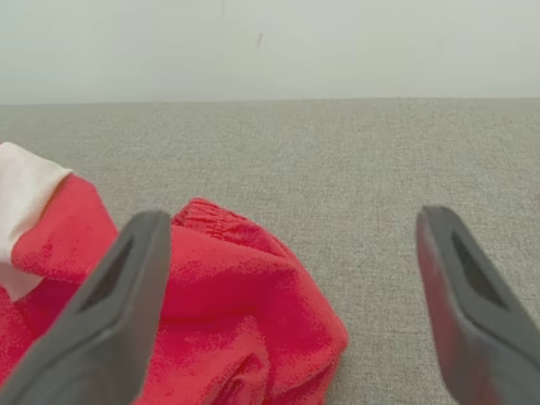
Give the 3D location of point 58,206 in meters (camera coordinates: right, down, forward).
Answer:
(-0.073, 0.001, 0.219)

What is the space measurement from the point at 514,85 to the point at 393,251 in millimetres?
380

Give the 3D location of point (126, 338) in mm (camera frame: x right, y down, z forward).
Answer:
(-20, 19, 86)

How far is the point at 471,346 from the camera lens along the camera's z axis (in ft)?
0.268

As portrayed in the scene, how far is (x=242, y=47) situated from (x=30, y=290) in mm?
456

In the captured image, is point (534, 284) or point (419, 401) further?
point (534, 284)

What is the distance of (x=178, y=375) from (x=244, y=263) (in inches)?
1.63

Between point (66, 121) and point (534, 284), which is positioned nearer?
point (534, 284)

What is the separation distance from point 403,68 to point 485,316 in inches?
22.21

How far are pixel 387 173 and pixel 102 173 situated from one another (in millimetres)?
180

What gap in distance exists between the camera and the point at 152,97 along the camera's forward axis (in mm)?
679

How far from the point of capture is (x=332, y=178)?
1.218ft

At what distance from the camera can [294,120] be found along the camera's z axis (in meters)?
0.452

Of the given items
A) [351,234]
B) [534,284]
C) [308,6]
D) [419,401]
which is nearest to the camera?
[419,401]

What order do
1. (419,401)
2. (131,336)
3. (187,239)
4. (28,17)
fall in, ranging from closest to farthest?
(131,336) < (187,239) < (419,401) < (28,17)

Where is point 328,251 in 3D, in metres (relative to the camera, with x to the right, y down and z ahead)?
(0.030, 0.024, 0.312)

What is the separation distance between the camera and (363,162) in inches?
15.14

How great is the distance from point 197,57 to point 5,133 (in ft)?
0.779

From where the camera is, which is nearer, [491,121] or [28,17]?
[491,121]

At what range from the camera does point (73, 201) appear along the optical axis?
0.221 m

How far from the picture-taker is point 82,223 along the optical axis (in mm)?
214

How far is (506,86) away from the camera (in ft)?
1.991

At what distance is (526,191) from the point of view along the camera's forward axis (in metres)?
0.342
